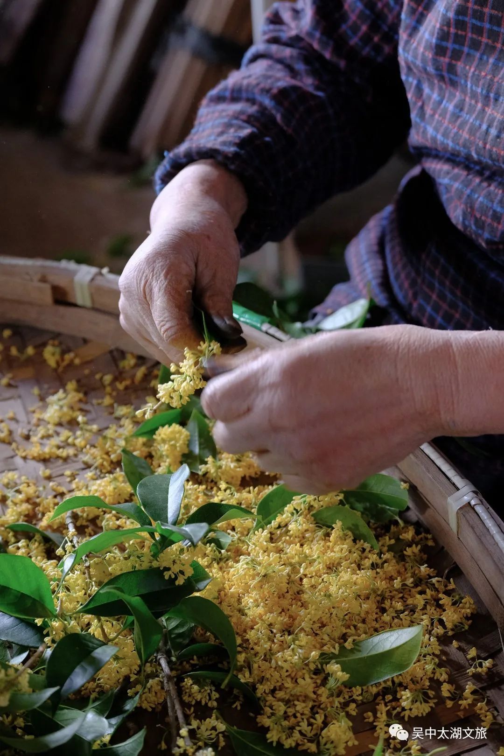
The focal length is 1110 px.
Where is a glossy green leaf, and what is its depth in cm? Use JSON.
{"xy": [146, 590], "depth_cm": 64.6}
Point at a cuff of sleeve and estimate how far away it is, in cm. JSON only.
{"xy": [249, 179], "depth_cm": 83.5}
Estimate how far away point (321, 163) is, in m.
0.89
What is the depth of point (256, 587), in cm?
68.4
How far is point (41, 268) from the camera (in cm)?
90.6
